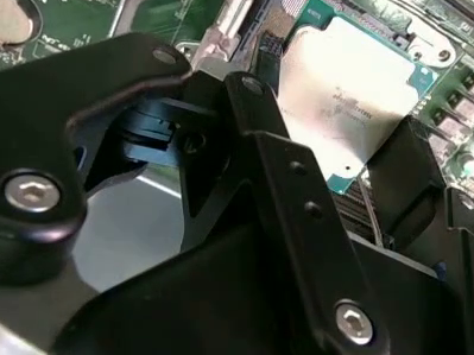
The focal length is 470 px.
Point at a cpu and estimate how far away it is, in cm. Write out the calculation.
Position in the image: (343, 97)
Edge pixels: (285, 50), (388, 135)
Size in pixels = sqrt((388 - 285)^2 + (135 - 50)^2) = 134 px
True size ≈ 4.5 cm
Distance from the camera = focal length * true size / size in pixels = 470 * 4.5 / 134 = 15.8 cm
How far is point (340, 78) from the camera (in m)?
0.15
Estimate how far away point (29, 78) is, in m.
0.08
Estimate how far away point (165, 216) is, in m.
0.22
